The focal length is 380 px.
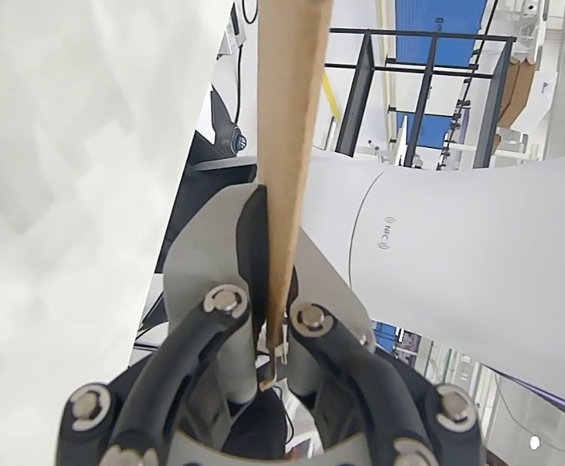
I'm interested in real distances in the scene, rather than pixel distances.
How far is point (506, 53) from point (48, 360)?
2.08 metres

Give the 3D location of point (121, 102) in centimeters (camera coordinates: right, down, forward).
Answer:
(-12.3, -10.0, 27.7)

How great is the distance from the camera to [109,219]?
0.960ft

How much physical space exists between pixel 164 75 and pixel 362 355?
1.016 feet

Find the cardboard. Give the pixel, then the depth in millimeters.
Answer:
(286,111), 76 millimeters

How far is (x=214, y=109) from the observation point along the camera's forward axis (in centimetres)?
85.3

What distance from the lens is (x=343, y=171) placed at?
1.644 ft

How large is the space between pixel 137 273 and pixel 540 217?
37.9cm

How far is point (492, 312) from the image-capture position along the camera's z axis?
0.36 meters

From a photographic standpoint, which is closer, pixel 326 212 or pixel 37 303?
pixel 37 303

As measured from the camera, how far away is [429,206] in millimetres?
425

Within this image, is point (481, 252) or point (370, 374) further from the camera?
point (481, 252)

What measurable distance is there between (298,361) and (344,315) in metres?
0.02

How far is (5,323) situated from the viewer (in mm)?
222

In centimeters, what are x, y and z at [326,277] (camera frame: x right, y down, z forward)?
(1.3, 1.3, 10.8)

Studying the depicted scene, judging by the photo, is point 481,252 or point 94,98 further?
point 481,252

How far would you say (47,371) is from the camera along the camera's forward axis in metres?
0.26

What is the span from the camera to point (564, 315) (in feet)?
1.02
